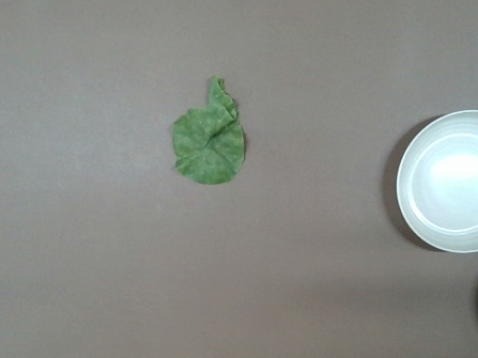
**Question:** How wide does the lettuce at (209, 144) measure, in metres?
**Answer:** 0.101 metres

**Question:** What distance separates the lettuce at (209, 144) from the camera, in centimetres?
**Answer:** 58.9 centimetres

